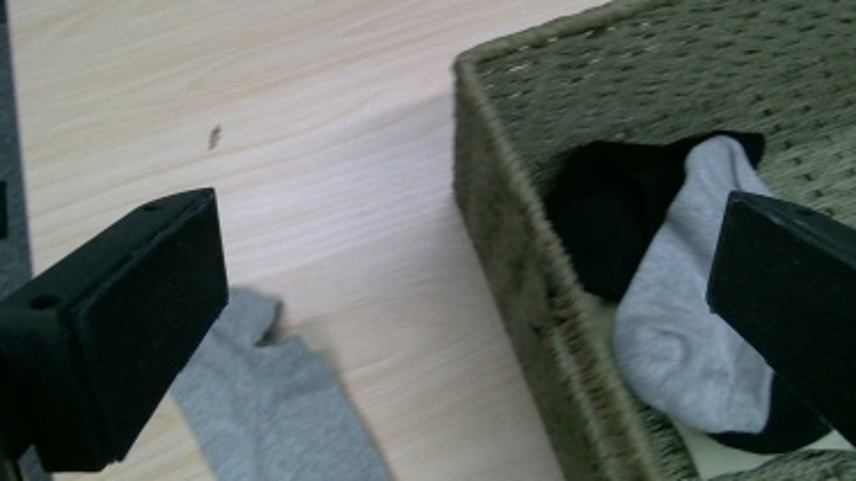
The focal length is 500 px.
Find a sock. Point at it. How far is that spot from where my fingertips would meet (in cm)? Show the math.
Where the fingertips would meet: pixel (476, 215), depth ~ 11.2 cm
Sock: pixel (275, 424), depth ~ 24.3 cm
Forward = object depth - fingertip depth = 24.3 - 11.2 = 13.1 cm
Right of the fingertips ~ -8.7 cm
Down from the fingertips ~ 10.5 cm
Straight-line distance = sqrt(forward**2 + right**2 + down**2) = sqrt(13.1**2 + (-8.7)**2 + 10.5**2) = 18.9 cm
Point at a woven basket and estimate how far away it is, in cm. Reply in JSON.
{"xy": [767, 49], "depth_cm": 24.8}
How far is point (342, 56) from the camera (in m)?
0.31
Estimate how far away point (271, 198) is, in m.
0.28
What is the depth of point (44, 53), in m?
0.32
